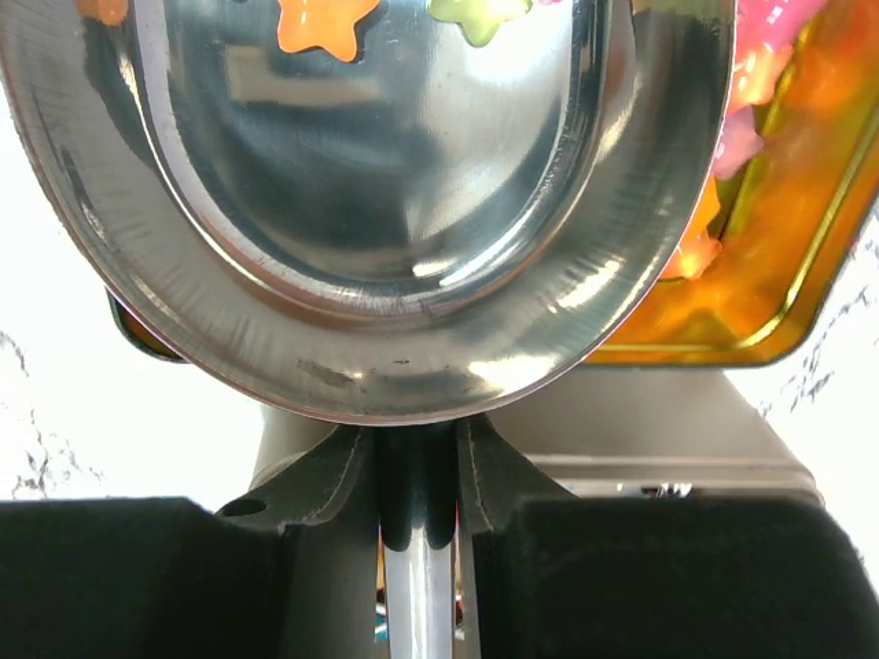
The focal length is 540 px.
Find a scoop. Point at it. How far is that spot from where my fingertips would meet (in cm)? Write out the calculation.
Where the fingertips would meet: at (421, 403), depth ≈ 14.9 cm
Scoop: at (398, 234), depth ≈ 10.9 cm
Forward = object depth − fingertip depth = 10.9 − 14.9 = -4.0 cm
Right of the fingertips ≈ -0.3 cm
Down from the fingertips ≈ -4.0 cm
Total distance = √(forward² + right² + down²) = √((-4.0)² + (-0.3)² + (-4.0)²) = 5.7 cm
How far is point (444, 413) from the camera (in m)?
0.102
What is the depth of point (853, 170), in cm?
12.8
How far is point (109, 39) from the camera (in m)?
0.094
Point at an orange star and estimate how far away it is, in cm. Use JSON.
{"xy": [322, 24], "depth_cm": 10.0}
